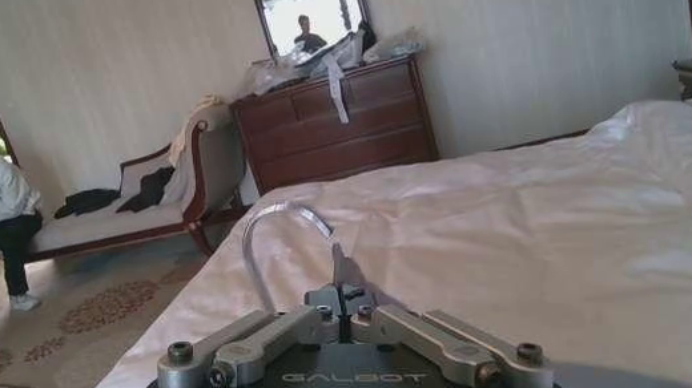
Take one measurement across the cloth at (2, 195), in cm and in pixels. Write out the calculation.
True size ≈ 42.6 cm
Opposite edges: (2, 219), (4, 159)
Size in the image = sqrt((4 - 2)^2 + (219 - 159)^2) = 60 px
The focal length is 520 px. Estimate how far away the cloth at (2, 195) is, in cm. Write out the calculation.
Depth = focal length * true size / size in the image = 520 * 42.6 / 60 = 369.2 cm
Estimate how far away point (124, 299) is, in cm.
304.5
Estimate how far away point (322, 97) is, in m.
3.15
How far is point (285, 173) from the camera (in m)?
3.34
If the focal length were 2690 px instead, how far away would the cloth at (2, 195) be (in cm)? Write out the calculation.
Depth = focal length * true size / size in the image = 2690 * 42.6 / 60 = 1909.9 cm
